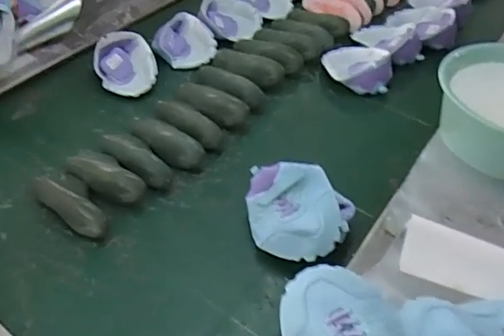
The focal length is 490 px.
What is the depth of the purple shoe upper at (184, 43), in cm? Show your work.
Edges: (166, 22), (207, 63)
Physical span ≈ 14.0 cm
Span in pixels = √((207 - 166)² + (63 - 22)²) = 58 px
Depth = focal length × physical span / span in pixels = 490 × 14.0 / 58 = 118.3 cm
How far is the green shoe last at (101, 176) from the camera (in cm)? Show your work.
Edges: (71, 156), (140, 199)
Physical span ≈ 14.5 cm
Span in pixels = √((140 - 71)² + (199 - 156)²) = 81 px
Depth = focal length × physical span / span in pixels = 490 × 14.5 / 81 = 87.7 cm
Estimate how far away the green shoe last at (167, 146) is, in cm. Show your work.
Edges: (130, 122), (200, 164)
Physical span ≈ 15.8 cm
Span in pixels = √((200 - 130)² + (164 - 122)²) = 82 px
Depth = focal length × physical span / span in pixels = 490 × 15.8 / 82 = 94.4 cm
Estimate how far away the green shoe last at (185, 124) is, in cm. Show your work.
Edges: (158, 101), (221, 143)
Physical span ≈ 15.2 cm
Span in pixels = √((221 - 158)² + (143 - 101)²) = 76 px
Depth = focal length × physical span / span in pixels = 490 × 15.2 / 76 = 98.0 cm
